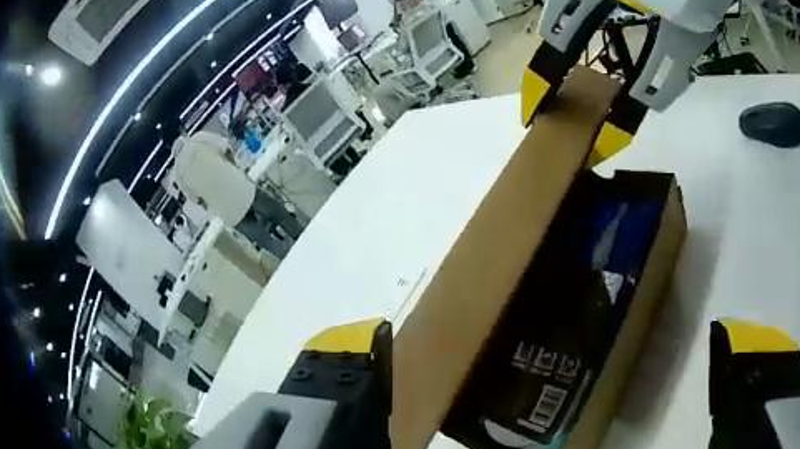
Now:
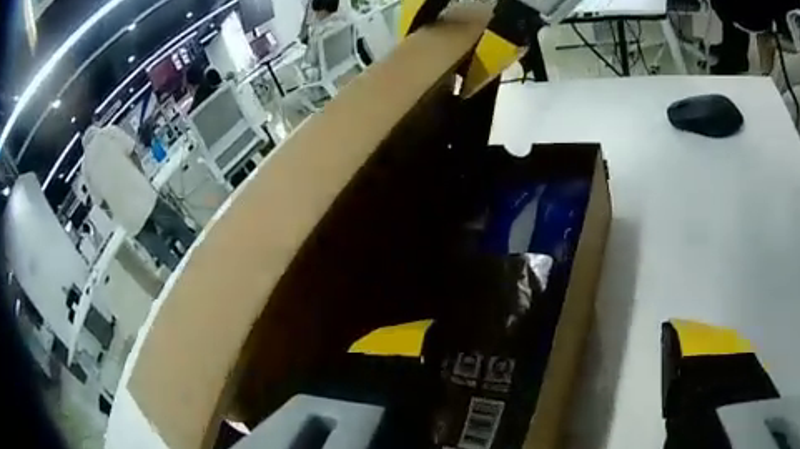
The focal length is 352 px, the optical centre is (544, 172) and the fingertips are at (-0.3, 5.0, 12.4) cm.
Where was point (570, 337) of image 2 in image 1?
[630, 340]
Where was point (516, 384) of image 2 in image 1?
[578, 378]
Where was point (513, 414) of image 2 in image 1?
[571, 401]
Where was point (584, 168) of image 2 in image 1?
[659, 194]
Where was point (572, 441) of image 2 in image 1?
[623, 422]
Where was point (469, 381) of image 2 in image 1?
[545, 372]
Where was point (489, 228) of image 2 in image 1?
[576, 245]
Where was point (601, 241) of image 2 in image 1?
[671, 256]
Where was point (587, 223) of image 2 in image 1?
[656, 247]
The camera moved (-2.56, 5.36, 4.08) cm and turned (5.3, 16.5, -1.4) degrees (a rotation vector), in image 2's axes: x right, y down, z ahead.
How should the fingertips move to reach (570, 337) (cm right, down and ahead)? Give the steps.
In image 1: (630, 340)
Lens distortion: too large to triangulate
Depth by eye ~ 20.1 cm
Right of the camera ~ 1.6 cm
Down from the camera ~ 10.2 cm
From the fingertips = (right, down, depth) - fingertips = (1.6, 10.2, 20.1) - (-0.3, 5.0, 12.4) = (1.9, 5.2, 7.7) cm
If I closed now, would that point be between the fingertips? no
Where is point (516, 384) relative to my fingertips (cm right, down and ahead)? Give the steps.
In image 1: (578, 378)
Lens distortion: too large to triangulate
Depth by eye ~ 17.3 cm
Right of the camera ~ -1.6 cm
Down from the camera ~ 12.1 cm
From the fingertips = (right, down, depth) - fingertips = (-1.6, 12.1, 17.3) - (-0.3, 5.0, 12.4) = (-1.3, 7.1, 4.9) cm
If I closed now, would that point be between the fingertips? no
